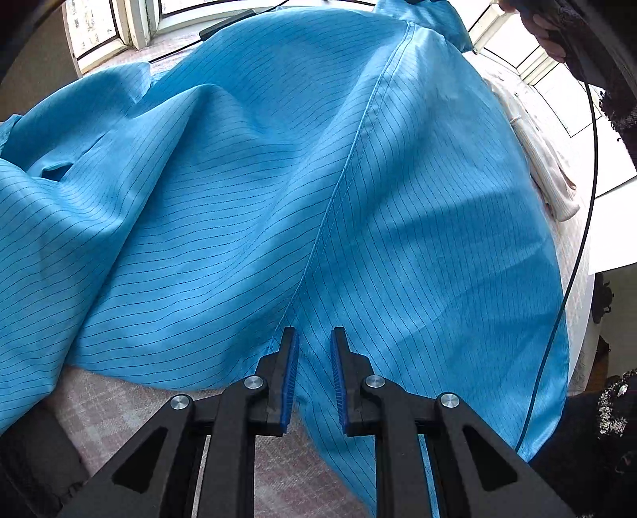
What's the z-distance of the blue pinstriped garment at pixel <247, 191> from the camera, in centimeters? 13.9 centimeters
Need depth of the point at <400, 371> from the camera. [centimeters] 12.9 centimeters
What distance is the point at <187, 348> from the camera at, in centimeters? 11.2 centimeters
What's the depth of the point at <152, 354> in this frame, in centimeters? 10.9 centimeters
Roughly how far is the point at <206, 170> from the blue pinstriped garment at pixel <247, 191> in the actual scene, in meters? 0.033 meters
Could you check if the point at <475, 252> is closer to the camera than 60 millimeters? nope
